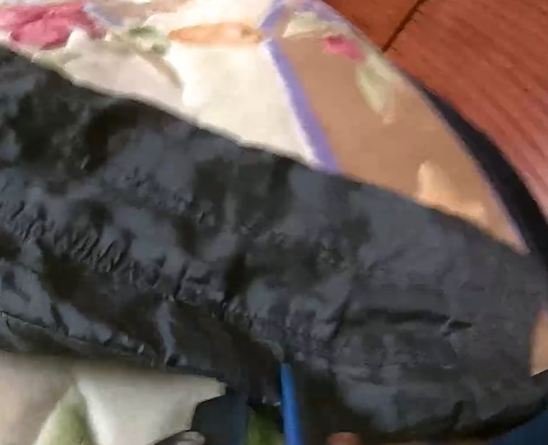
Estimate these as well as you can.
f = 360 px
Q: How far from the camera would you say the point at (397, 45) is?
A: 550 millimetres
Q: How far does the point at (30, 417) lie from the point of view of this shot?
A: 83 millimetres
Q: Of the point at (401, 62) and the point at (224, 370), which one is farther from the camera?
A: The point at (401, 62)
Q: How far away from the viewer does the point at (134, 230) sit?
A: 138 millimetres
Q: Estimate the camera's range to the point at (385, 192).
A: 196 millimetres
